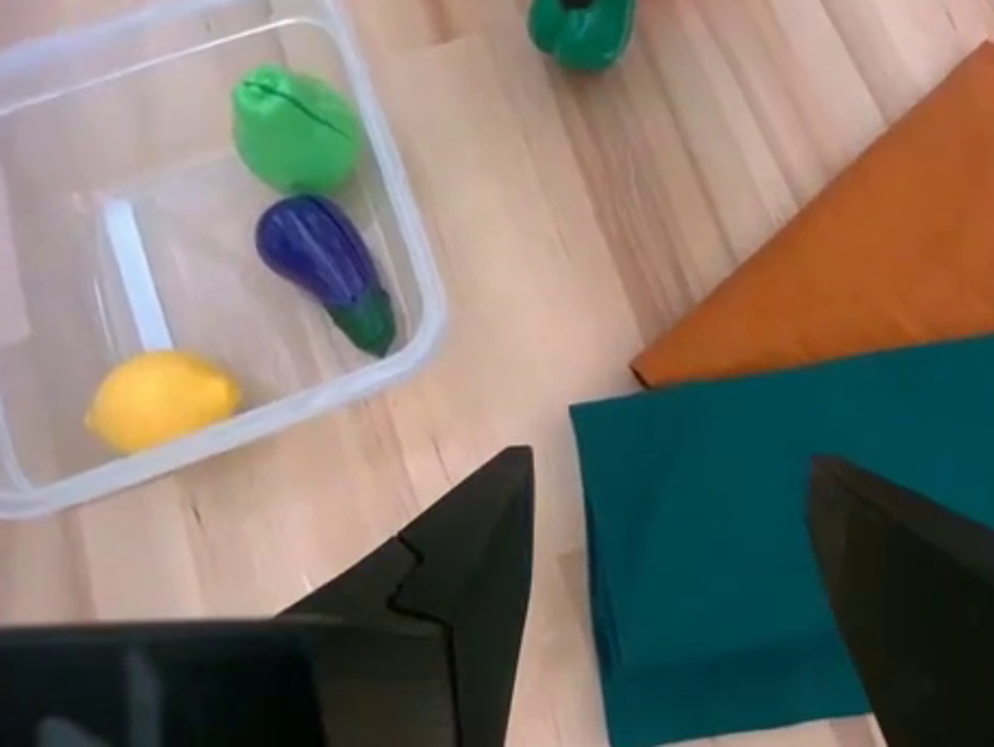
Someone behind the camera is looking at the white strip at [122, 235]. Which way should they turn their head to see the purple eggplant, right or left?

Right

Which direction, as seen by the camera, would carry the purple eggplant away from the white strip rather than toward it: right or left?

Right

If a hook dragged the lemon horizontally until it reached the nearer side edge of the picture, would it move right or left?

Left

